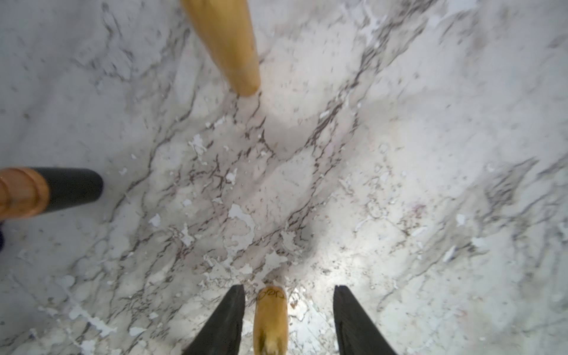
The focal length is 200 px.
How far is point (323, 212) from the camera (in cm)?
12.1
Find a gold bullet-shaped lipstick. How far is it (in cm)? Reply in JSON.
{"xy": [271, 314], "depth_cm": 10.1}
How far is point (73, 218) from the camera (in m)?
0.112
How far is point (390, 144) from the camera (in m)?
0.120
